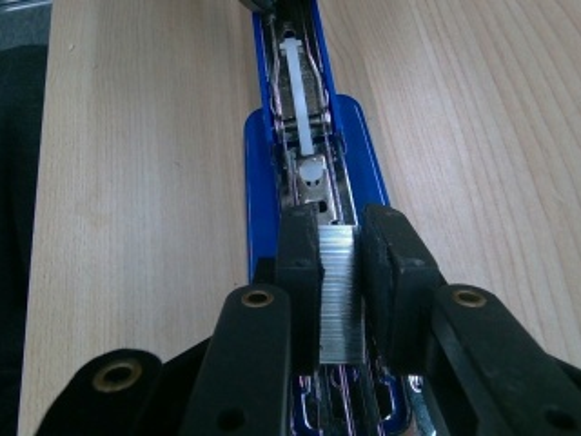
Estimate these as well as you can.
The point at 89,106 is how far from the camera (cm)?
~18.8 cm
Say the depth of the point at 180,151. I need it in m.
~0.173 m
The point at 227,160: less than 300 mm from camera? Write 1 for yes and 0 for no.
1
